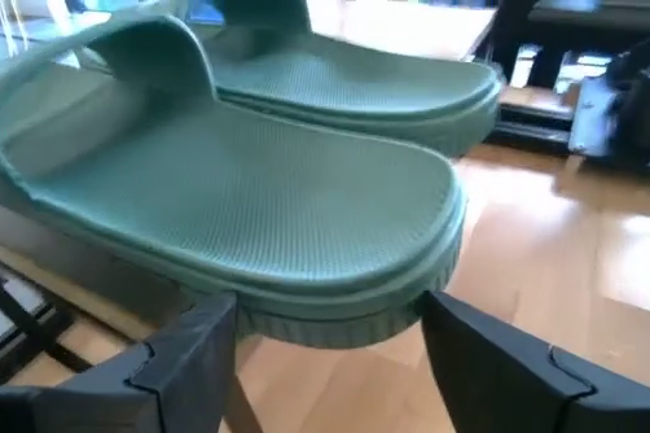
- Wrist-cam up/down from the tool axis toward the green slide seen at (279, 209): up
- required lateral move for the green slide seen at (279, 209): left
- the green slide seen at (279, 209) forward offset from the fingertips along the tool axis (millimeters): 27
